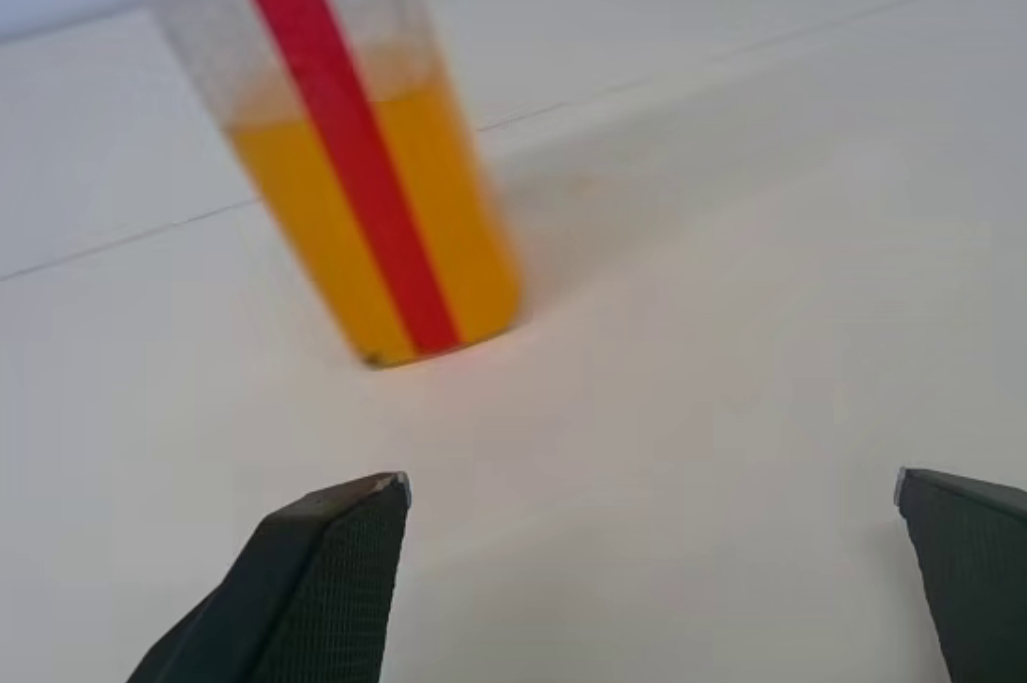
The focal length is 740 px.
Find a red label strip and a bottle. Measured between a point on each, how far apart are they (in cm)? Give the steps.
Red label strip: pixel (295, 8), depth ≈ 12.4 cm
Bottle: pixel (320, 75), depth ≈ 13.1 cm
Offset across the image ≈ 0.8 cm
Depth offset = 13.1 - 12.4 = 0.7 cm
Straight-line distance = √(offset across the image² + depth offset²) = √(0.8² + 0.7²) = 1.1 cm
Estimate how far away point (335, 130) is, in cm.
13.8
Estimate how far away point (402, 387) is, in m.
0.168
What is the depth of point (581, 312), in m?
0.172
